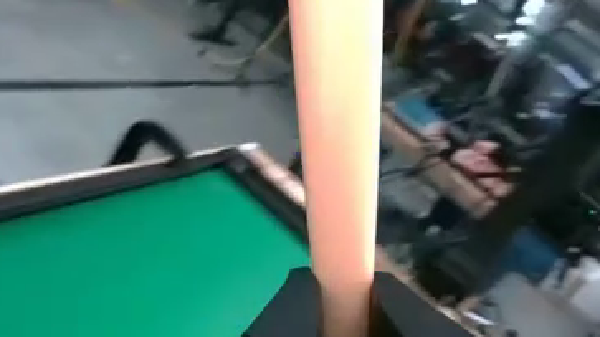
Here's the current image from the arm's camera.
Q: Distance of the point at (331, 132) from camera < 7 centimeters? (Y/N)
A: N
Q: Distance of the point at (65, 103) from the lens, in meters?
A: 2.425 meters
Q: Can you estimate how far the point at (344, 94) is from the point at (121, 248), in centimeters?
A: 50.1 centimeters
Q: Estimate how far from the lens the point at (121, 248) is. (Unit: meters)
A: 0.542 meters
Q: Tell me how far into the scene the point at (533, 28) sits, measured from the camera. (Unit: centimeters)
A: 412.9 centimeters
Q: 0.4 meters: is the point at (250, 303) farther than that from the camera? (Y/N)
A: Y
